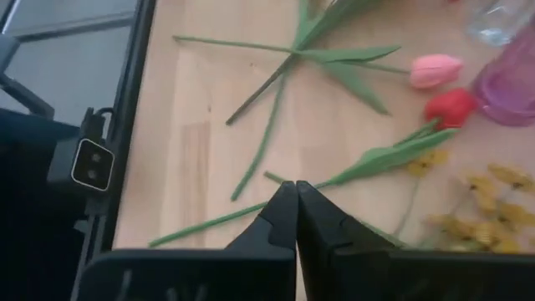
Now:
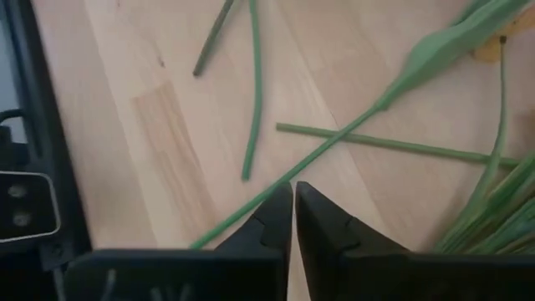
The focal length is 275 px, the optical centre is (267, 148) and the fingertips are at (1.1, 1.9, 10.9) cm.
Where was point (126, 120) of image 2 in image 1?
[173, 137]
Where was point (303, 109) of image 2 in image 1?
[286, 168]
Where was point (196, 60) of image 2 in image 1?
[231, 115]
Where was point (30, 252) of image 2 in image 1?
[81, 198]
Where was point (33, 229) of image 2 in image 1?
[95, 183]
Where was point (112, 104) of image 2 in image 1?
[169, 124]
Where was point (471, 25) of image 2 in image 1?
[396, 149]
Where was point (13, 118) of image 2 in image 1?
[109, 113]
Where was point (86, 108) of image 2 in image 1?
[152, 121]
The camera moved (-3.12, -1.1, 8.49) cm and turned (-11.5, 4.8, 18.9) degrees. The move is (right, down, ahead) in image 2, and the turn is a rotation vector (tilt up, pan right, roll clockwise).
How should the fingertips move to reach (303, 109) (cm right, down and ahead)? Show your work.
In image 1: (286, 168)
Lens distortion: small
Corrected for the turn = (286, 168) rotated by (11.5, -4.8, -18.9) degrees = (260, 110)
Disparity in x = 260 − 303 = -43 px
Pixels from centre = 260 − 267 = -7 px
Depth = (focal length × move right − pixels from centre × move ahead) ÷ disparity = (275 × (-3.12) − (-7) × 8.49) ÷ (-43) = (-858 − (-59.43)) ÷ (-43) = -798.57 ÷ (-43) = 18.6 cm
Right of the camera = (x − centre x) × depth ÷ focal length = (303 − 267) × 18.6 ÷ 275 = 2.4 cm
Down from the camera = (y − centre y) × depth ÷ focal length = (109 − 148) × 18.6 ÷ 275 = -2.6 cm
From the fingertips = (right, down, depth) − fingertips = (2.4, -2.6, 18.6) − (1.1, 1.9, 10.9) = (1.3, -4.5, 7.7) cm
Would the fingertips close on that exact spot? no
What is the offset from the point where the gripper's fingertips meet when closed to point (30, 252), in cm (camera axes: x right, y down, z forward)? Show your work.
In image 1: (81, 198)
Lens distortion: small
Corrected for the turn = (81, 198) rotated by (11.5, -4.8, -18.9) degrees = (72, 207)
Disparity in y = 207 − 252 = -45 px
Pixels from centre = 207 − 148 = 59 px
Depth = (focal length × move down − pixels from centre × move ahead) ÷ disparity = (275 × (-1.1) − 59 × 8.49) ÷ (-45) = (-302.5 − 500.91) ÷ (-45) = -803.41 ÷ (-45) = 17.9 cm
Right of the camera ≈ -15.6 cm
Down from the camera ≈ 6.8 cm
From the fingertips = (right, down, depth) − fingertips = (-15.6, 6.8, 17.9) − (1.1, 1.9, 10.9) = (-16.7, 4.9, 7.0) cm
Would the fingertips close on that exact spot? no
